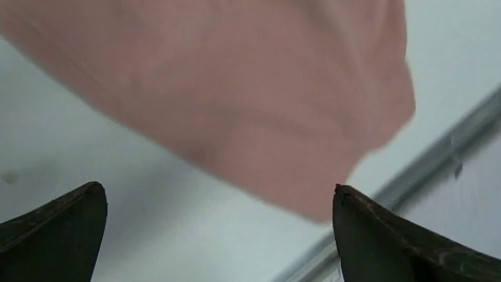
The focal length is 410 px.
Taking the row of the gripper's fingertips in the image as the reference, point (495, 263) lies below it.
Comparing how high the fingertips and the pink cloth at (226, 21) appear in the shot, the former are lower.
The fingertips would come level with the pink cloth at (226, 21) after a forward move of 11.9 centimeters.
